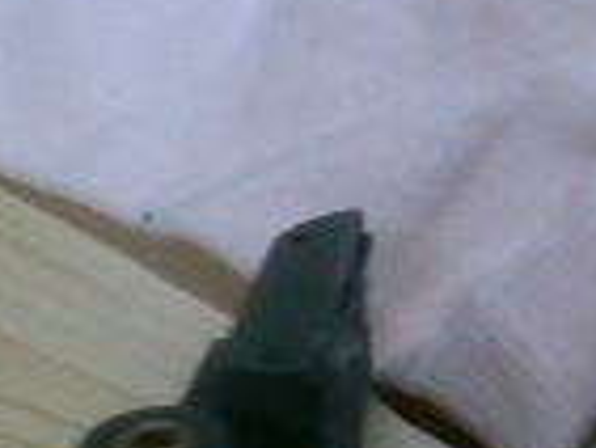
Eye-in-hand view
From where this photo was taken, how far away is point (x=57, y=204)?
[A] 21 mm
[B] 131 mm
[C] 39 mm
[D] 71 mm
Answer: [B]
Measure how far point (x=196, y=217) and the ribbed cuff @ (x=551, y=412) are from each other.
[A] 30 mm
[B] 11 mm
[C] 18 mm
[D] 48 mm
Answer: [D]
Point (x=382, y=289): less than 40 mm from camera?
[A] No
[B] Yes
Answer: [A]
Can you tell how far point (x=166, y=378) is from the camera?
[A] 115 mm
[B] 185 mm
[C] 71 mm
Answer: [A]
Tell me the distance from the viewpoint to the ribbed cuff @ (x=551, y=412).
[A] 13 mm
[B] 49 mm
[C] 25 mm
[D] 96 mm
Answer: [D]
Is point (x=433, y=120) nearer to the point the photo was taken from than point (x=35, y=128)?
[A] No
[B] Yes
Answer: [B]
Is point (x=183, y=69) more than 50 mm from where the picture was taken?
[A] No
[B] Yes
Answer: [B]
